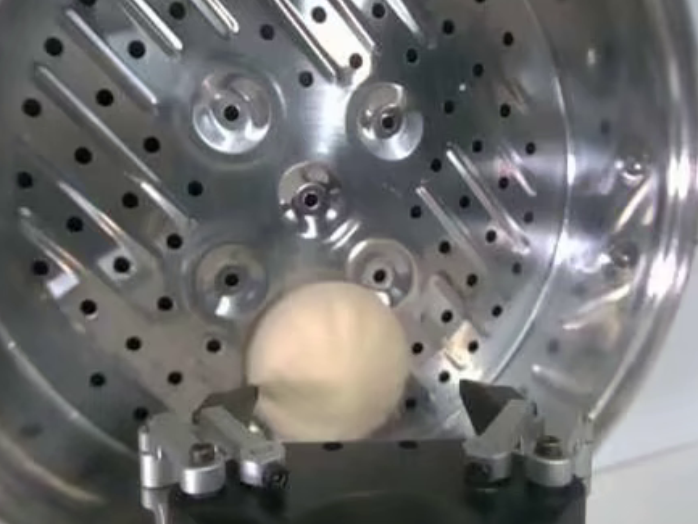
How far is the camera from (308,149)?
244 mm

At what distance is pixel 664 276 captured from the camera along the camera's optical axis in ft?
0.749

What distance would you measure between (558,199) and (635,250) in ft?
0.194

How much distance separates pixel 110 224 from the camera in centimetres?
22.5

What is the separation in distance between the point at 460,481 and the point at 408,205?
14.8 cm

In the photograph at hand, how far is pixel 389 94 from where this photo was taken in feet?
0.832

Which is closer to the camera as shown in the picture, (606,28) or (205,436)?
(205,436)

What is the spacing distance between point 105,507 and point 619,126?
282mm

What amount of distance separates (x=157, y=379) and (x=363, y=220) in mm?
120

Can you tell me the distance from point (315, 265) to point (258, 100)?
7.8cm

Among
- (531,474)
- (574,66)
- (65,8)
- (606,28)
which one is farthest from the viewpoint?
(574,66)

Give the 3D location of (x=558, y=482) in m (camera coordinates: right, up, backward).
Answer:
(0.059, -0.062, -0.146)

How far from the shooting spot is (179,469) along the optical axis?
14.2 cm

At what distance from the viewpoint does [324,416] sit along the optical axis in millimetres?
246

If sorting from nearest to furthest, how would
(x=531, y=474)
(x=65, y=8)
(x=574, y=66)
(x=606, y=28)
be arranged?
1. (x=531, y=474)
2. (x=65, y=8)
3. (x=606, y=28)
4. (x=574, y=66)

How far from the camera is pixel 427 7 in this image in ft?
0.825

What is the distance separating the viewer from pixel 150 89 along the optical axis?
0.721 ft

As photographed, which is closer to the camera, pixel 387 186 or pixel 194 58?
pixel 194 58

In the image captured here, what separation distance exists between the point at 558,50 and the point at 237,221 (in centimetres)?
17.9

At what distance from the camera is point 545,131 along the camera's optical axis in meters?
0.282

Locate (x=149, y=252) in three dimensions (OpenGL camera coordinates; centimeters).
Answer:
(-8.7, 0.4, -23.0)

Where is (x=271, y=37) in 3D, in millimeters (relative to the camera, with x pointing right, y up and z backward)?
(-33, 97, -232)

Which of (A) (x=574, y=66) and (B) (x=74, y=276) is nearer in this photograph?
(B) (x=74, y=276)
